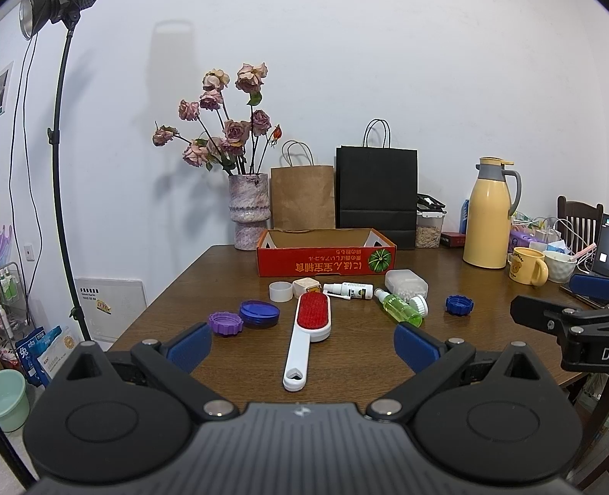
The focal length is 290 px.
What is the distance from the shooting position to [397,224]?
0.87 m

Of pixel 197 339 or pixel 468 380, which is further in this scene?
pixel 197 339

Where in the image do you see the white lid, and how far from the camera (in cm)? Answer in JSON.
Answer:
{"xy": [419, 304], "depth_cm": 44.1}

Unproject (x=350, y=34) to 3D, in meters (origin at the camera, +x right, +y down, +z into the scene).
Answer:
(0.165, -0.766, 0.813)

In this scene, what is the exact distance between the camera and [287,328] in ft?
1.44

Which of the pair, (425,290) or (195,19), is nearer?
(425,290)

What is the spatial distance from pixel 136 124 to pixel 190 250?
54.0 centimetres

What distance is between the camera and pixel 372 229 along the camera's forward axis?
0.85 meters

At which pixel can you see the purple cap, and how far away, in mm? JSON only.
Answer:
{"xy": [226, 324], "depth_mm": 406}

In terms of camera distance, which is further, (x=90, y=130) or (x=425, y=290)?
(x=90, y=130)

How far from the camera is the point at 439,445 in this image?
42mm

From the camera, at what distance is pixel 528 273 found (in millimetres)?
551

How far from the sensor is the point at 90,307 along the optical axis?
3.453 ft

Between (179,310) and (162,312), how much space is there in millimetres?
33

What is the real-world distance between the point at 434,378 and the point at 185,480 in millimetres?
68

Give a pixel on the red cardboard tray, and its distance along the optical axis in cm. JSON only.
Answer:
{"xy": [326, 262], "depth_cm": 65.4}

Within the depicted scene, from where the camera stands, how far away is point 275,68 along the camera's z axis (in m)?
0.85

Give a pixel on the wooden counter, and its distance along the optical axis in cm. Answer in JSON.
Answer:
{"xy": [236, 381], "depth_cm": 31.3}

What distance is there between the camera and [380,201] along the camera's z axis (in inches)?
33.84

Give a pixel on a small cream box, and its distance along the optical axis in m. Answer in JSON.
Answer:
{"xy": [306, 285], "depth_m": 0.528}

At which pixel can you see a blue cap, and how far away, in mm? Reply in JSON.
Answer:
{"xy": [459, 304], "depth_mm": 451}

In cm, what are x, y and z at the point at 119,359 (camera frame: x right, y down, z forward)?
(-6.4, 3.8, 7.9)

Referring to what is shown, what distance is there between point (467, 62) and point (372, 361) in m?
1.15
